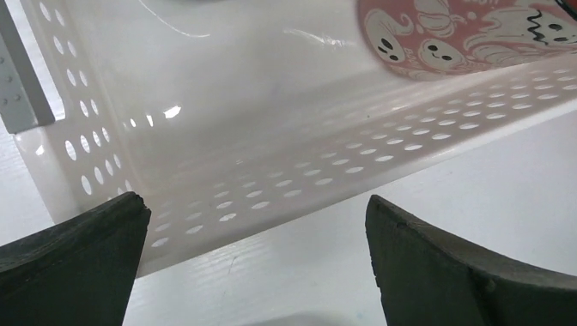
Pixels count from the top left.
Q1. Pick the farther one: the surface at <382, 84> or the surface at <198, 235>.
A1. That would be the surface at <382, 84>.

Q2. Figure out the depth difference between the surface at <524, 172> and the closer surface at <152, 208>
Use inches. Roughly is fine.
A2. About 3 inches.

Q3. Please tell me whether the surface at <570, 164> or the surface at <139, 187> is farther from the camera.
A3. The farther one is the surface at <570, 164>.

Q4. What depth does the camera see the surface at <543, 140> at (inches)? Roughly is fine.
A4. About 11 inches.

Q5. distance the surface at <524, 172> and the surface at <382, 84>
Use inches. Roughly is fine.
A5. ~5 inches

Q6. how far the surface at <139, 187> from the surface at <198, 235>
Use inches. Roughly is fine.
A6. I'd say 3 inches.

